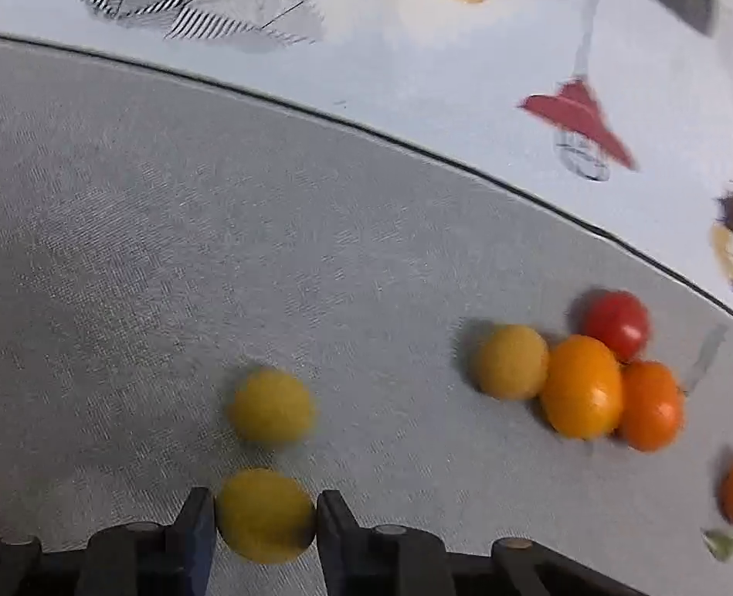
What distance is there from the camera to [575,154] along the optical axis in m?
0.291

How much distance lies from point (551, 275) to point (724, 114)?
234 millimetres

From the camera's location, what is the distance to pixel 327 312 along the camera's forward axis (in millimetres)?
212

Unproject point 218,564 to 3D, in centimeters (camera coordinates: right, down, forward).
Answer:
(-4.6, 8.5, 16.6)

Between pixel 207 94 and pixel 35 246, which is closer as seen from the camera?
pixel 35 246

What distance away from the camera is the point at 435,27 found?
289 millimetres

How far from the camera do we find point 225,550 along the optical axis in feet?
0.553

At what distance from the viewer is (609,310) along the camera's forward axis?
23.6 cm

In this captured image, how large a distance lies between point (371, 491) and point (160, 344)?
0.293ft

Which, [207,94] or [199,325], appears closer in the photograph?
[199,325]

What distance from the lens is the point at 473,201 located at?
25.4 centimetres

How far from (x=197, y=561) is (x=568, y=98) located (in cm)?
30.6

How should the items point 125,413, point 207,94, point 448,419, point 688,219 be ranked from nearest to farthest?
point 125,413, point 448,419, point 207,94, point 688,219

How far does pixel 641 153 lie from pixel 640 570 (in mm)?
230

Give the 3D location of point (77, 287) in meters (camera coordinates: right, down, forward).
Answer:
(-0.101, -0.006, 0.185)

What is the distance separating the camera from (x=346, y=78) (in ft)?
0.849

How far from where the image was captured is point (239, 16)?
0.834ft

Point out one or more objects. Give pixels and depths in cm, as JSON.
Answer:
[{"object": "small yellow fruit", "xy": [266, 516], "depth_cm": 12.8}]
